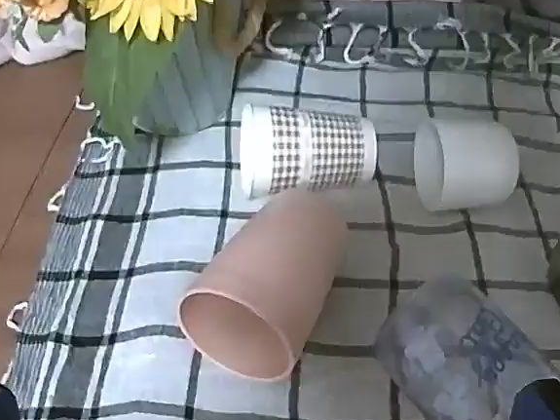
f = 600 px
In the camera image, is it false that the white cup at (464, 162) isn't on the pink cup at (307, 241)'s right? yes
If objects are stored in an array ordered by image column, with index 0 at the left, which gets index 0: the white cup at (464, 162) or the pink cup at (307, 241)? the pink cup
